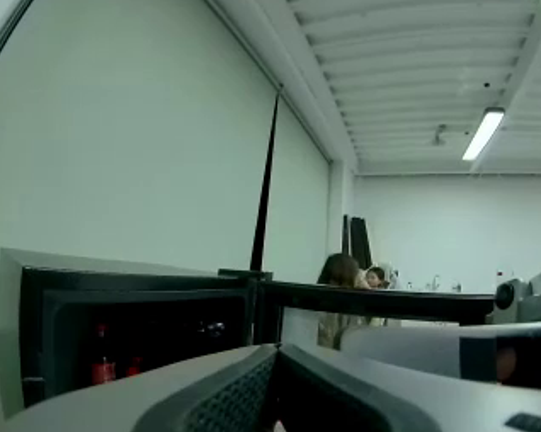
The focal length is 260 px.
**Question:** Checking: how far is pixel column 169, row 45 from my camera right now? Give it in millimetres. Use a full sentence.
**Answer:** The estimated depth of pixel column 169, row 45 from the camera is 1140 millimetres.

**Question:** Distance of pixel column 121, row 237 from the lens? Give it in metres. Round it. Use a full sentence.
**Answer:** Pixel column 121, row 237 has a depth from the camera of 1.01 metres.

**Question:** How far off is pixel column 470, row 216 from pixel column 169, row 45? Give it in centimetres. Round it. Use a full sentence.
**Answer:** Pixel column 169, row 45 and pixel column 470, row 216 are 462 centimetres apart.

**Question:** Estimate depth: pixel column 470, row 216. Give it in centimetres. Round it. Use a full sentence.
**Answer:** From the viewpoint of this photo, pixel column 470, row 216 is 358 centimetres away.

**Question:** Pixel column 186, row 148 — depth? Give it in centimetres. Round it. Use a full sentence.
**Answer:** In camera coordinates, pixel column 186, row 148 has a depth of 133 centimetres.

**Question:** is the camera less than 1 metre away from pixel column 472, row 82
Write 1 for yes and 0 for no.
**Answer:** 0

